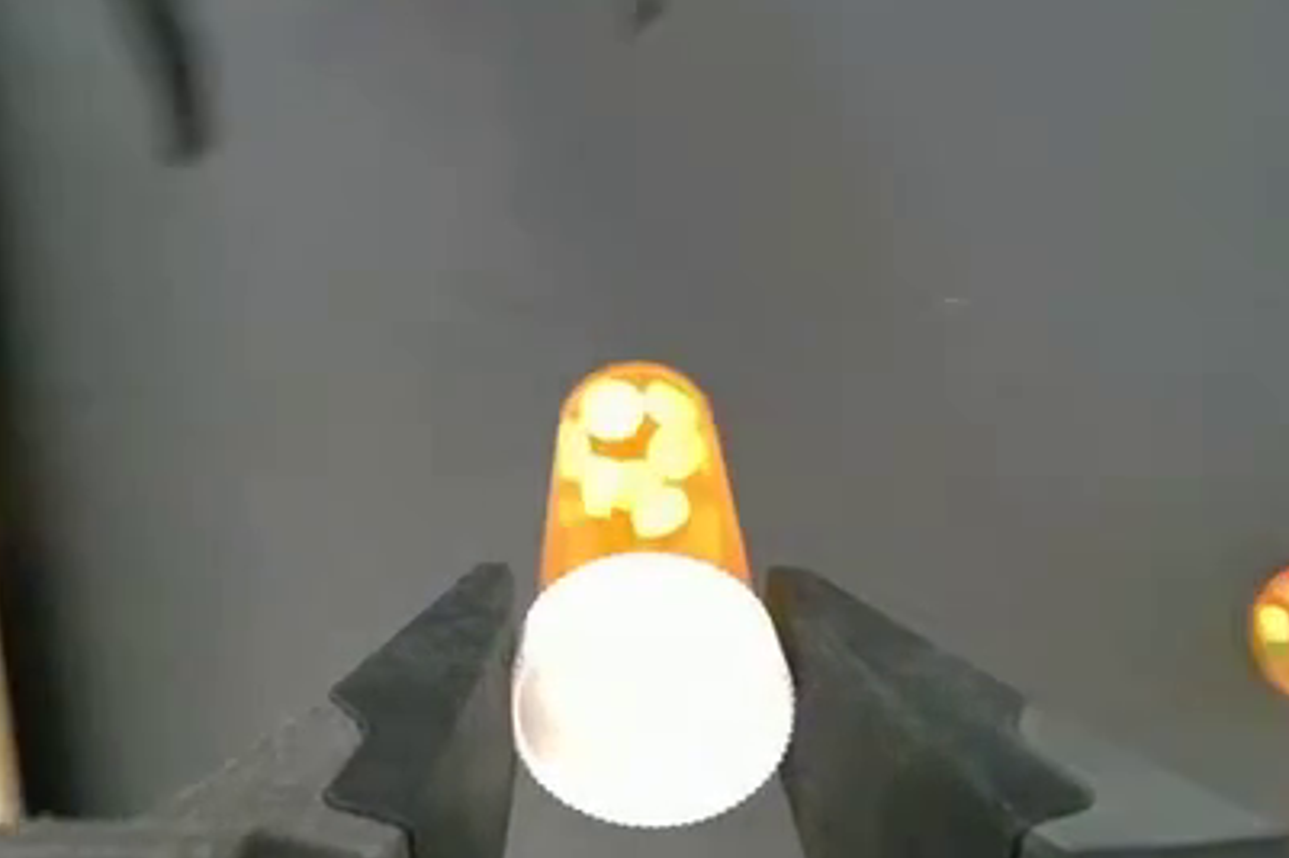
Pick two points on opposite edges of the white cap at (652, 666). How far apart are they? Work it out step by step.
Physical size ≈ 2.4 cm
Endpoints: (652, 554), (652, 827)
Apparent size = 827 - 554 = 273 px
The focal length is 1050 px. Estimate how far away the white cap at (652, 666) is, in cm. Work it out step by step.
Depth = focal length · physical size / apparent size = 1050 · 2.4 / 273 = 9.2 cm
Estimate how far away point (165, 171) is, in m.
0.350
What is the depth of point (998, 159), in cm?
30.6
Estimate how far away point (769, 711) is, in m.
0.089
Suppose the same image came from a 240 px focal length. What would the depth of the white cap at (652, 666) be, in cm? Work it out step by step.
Depth = focal length · physical size / apparent size = 240 · 2.4 / 273 = 2.1 cm
